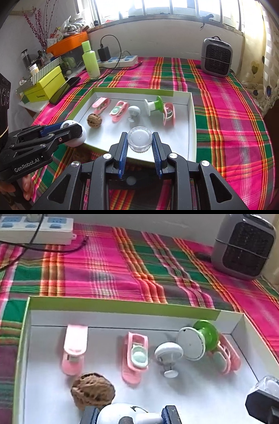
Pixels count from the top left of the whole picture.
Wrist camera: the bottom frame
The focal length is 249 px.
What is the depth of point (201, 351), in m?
0.23
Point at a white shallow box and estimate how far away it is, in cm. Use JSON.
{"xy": [246, 333], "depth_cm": 27.1}
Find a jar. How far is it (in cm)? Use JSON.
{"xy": [271, 388], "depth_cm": 15.5}
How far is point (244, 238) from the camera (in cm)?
39.4
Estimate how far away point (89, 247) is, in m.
0.39
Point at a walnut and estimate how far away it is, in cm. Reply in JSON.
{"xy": [93, 390], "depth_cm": 16.8}
